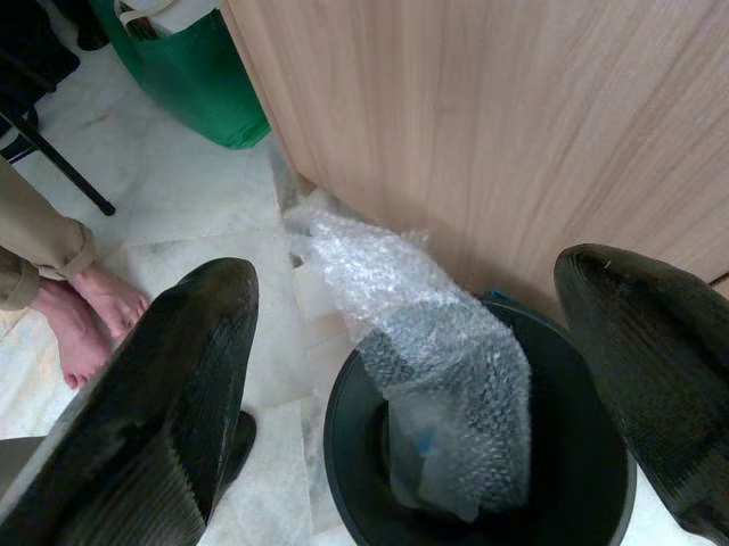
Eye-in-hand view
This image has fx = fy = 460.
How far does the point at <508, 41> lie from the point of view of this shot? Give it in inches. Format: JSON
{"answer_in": 11.2}

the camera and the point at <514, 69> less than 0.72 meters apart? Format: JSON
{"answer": true}

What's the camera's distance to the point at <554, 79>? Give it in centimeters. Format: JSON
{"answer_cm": 28.3}

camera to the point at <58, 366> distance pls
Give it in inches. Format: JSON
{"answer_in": 33.3}

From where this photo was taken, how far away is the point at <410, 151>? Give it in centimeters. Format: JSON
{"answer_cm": 47.7}

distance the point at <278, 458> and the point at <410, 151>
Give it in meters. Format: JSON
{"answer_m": 0.510}

